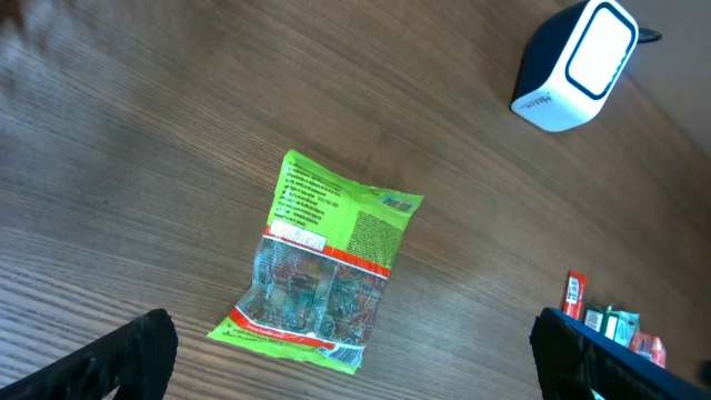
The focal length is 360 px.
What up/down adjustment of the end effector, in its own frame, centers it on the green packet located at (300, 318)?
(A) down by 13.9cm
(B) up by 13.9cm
(A)
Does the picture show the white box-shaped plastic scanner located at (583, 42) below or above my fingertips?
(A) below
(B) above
(B)
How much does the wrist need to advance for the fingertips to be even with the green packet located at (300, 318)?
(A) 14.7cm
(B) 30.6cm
(A)
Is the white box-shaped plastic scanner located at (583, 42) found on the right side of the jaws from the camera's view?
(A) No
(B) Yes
(B)
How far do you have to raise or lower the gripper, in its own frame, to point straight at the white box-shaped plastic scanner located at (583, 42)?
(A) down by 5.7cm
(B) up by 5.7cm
(B)
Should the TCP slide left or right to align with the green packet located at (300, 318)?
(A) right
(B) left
(B)
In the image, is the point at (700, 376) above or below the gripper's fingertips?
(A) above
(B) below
(B)
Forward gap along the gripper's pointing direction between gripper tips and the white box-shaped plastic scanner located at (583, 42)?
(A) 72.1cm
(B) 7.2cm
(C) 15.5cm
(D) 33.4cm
(D)
